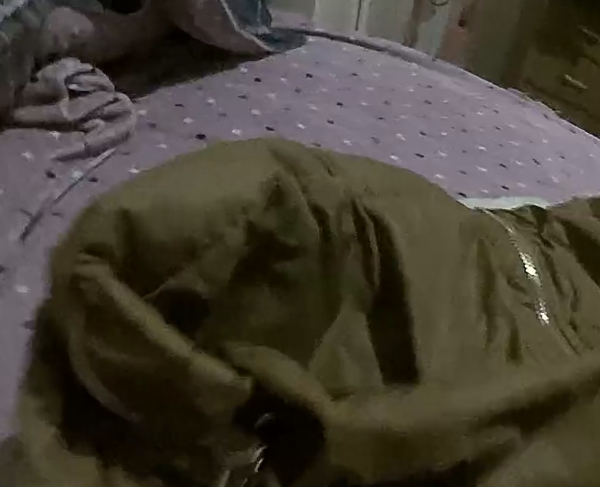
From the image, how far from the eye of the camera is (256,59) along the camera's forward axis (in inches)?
25.50

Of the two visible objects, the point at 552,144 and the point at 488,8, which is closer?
the point at 552,144

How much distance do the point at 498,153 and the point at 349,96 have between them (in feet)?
0.635

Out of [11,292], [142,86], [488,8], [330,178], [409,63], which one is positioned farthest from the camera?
[488,8]

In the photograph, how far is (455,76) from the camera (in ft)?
2.478

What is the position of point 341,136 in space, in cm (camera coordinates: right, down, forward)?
(4.6, -11.4, 53.9)

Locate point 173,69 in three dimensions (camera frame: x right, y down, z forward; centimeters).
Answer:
(-14.3, -21.8, 59.1)

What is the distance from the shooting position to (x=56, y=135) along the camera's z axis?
42.0 cm

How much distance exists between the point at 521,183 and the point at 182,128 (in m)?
0.376

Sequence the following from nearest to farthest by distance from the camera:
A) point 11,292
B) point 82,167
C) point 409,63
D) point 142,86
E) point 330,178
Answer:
point 330,178
point 11,292
point 82,167
point 142,86
point 409,63

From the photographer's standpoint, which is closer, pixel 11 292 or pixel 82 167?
pixel 11 292

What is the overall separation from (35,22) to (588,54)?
1829 mm

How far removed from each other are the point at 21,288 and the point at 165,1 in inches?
12.56

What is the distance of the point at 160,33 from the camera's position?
0.529 m

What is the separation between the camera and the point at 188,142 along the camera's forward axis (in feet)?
1.571

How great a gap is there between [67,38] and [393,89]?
1.348 feet

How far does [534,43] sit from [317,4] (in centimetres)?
124.0

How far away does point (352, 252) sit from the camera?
19.1cm

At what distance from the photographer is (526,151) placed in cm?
62.2

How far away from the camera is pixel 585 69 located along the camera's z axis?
5.235ft

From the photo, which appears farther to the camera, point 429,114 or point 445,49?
point 445,49

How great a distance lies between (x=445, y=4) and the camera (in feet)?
6.505

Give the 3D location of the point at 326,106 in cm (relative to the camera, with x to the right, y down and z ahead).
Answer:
(3.5, -16.0, 58.4)
